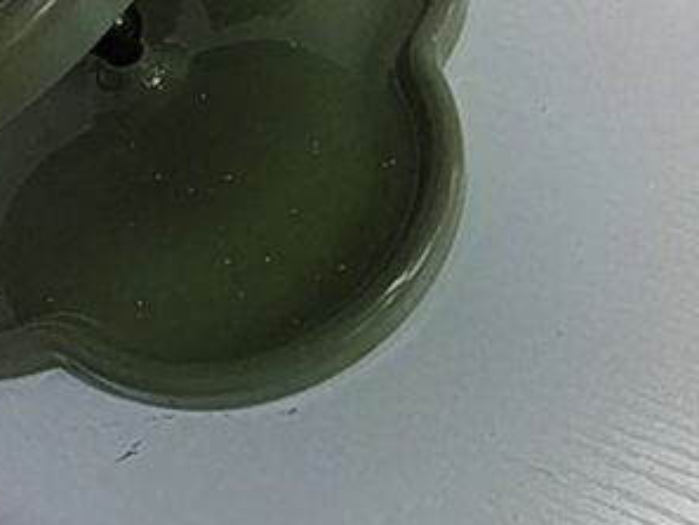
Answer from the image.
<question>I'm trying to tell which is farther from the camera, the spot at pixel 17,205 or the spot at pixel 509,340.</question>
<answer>The spot at pixel 17,205</answer>
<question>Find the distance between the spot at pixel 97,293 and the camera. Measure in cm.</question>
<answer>26.0 cm</answer>
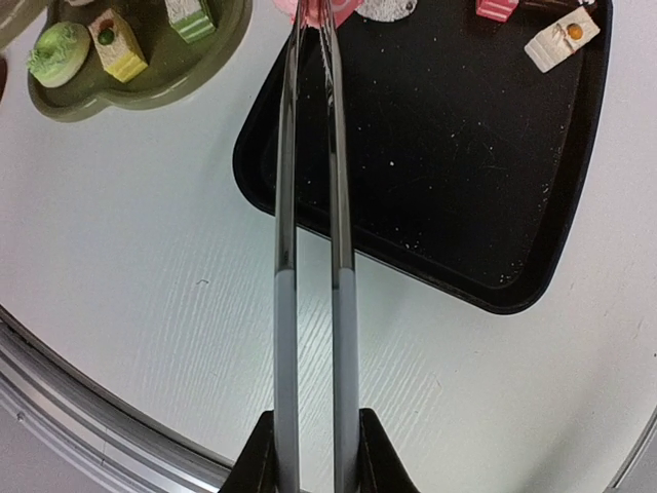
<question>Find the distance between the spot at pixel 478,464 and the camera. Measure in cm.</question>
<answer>24.7 cm</answer>
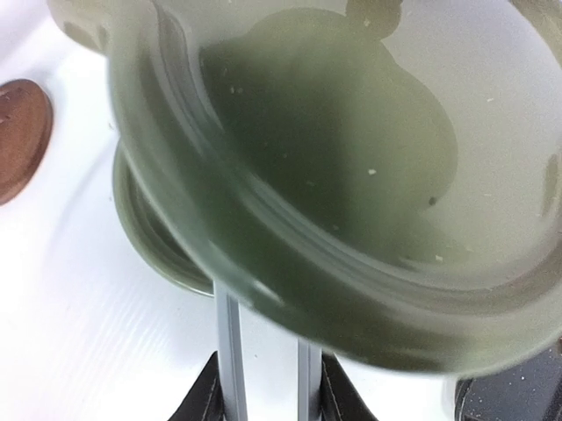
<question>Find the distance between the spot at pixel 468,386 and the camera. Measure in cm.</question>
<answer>16.8 cm</answer>
